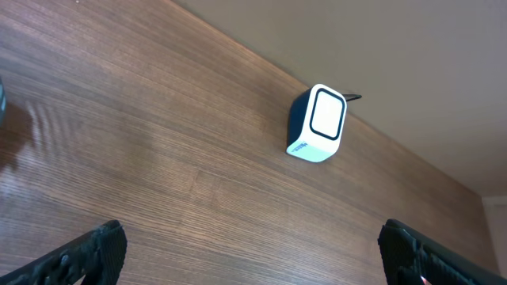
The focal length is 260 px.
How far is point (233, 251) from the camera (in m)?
0.370
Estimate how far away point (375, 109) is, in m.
0.616
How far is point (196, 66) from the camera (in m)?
0.449
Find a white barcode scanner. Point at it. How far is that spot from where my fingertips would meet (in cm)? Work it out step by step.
Where the fingertips would meet: at (251, 234), depth ~ 9.5 cm
White barcode scanner: at (319, 107), depth ~ 45.6 cm
Forward = object depth - fingertip depth = 45.6 - 9.5 = 36.1 cm
Right of the fingertips ~ 11.8 cm
Down from the fingertips ~ -9.7 cm
Total distance = sqrt(forward**2 + right**2 + down**2) = sqrt(36.1**2 + 11.8**2 + (-9.7)**2) = 39.2 cm
